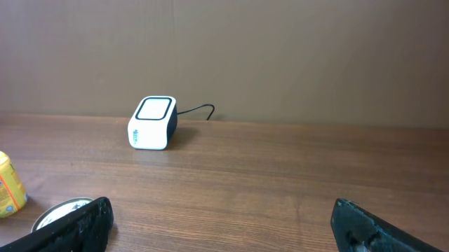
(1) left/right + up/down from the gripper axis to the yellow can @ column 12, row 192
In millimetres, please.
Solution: Go 315 mm to the left and 162 mm down.
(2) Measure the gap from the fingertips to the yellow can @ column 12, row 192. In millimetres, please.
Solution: About 403 mm straight-line.
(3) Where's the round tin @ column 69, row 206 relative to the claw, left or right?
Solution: Looks like left.
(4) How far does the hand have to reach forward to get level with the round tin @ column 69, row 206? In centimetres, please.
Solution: Still 16.2 cm.
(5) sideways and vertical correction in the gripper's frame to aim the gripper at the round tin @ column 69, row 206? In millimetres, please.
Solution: To center the round tin @ column 69, row 206 on the tool axis, the gripper moves 212 mm to the left and 159 mm down.
